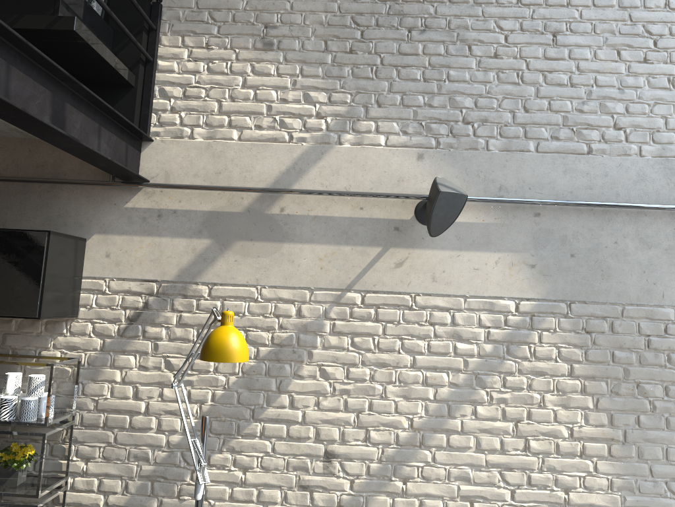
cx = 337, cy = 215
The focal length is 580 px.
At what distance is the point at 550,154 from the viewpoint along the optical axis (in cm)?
315

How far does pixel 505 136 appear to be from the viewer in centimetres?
318

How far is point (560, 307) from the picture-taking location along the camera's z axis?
304 cm

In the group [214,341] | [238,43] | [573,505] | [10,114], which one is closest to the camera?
[10,114]

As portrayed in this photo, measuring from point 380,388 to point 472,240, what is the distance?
0.91m

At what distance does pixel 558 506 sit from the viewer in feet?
9.53

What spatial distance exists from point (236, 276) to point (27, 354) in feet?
3.88

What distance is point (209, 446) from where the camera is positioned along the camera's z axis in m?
3.00

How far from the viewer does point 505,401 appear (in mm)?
2981

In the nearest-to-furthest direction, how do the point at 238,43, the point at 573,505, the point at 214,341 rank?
the point at 214,341 → the point at 573,505 → the point at 238,43

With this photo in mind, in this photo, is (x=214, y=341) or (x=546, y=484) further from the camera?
(x=546, y=484)

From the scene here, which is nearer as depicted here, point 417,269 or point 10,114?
point 10,114

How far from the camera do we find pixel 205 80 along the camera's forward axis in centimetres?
328

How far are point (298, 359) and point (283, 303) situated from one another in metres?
0.30

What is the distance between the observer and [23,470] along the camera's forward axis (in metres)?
2.88

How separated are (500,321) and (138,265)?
1.94 metres

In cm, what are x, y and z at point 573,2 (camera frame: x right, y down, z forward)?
(132, -119, 327)

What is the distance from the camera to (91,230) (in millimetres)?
3178

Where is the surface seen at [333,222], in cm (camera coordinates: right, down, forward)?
(-2, 4, 314)

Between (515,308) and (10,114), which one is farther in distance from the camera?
(515,308)

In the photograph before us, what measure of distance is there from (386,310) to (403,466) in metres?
0.78

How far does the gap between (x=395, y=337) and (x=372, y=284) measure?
0.97ft

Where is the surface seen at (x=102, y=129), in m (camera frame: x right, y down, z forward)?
(-1.11, -0.40, 2.74)
